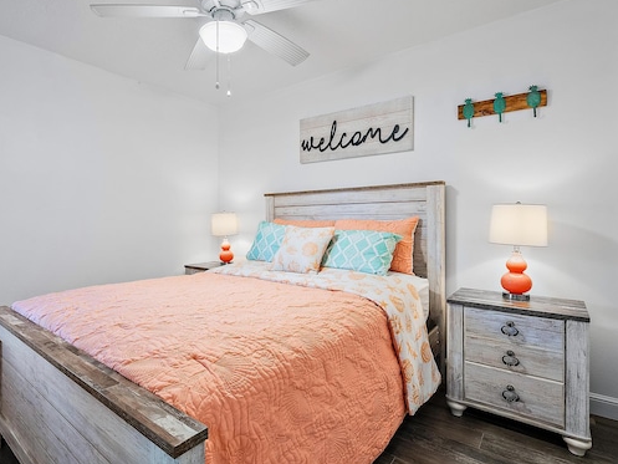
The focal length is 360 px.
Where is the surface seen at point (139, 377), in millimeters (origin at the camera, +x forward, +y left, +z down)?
(957, 472, 404)

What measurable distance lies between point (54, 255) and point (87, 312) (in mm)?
1612

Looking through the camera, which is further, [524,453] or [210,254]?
[210,254]

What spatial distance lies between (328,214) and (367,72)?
4.01 ft

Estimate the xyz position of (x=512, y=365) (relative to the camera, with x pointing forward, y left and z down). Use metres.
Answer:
(2.02, -1.06, 0.70)

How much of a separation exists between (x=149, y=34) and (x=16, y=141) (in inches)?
50.1

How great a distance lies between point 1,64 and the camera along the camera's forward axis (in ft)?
7.76

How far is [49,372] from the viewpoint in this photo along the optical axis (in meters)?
1.20

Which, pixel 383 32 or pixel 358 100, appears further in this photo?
pixel 358 100

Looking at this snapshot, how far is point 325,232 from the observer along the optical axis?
2649 mm

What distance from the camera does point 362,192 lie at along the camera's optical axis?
117 inches

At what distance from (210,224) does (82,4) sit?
2350 millimetres

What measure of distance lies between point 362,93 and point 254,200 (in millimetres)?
1520

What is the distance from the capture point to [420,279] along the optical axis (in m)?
2.58

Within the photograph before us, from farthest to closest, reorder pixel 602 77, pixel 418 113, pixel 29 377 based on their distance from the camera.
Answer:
pixel 418 113, pixel 602 77, pixel 29 377

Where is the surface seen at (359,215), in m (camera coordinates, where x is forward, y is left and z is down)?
(2.98, -0.40, -0.13)

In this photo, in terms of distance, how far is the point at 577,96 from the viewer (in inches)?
90.6

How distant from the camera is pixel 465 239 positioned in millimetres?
2641

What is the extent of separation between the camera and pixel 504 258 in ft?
8.24

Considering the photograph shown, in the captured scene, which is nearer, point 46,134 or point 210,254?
point 46,134

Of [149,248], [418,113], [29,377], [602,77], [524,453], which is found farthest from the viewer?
[149,248]

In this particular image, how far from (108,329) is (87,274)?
6.41 feet

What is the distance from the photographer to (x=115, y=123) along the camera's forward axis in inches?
121
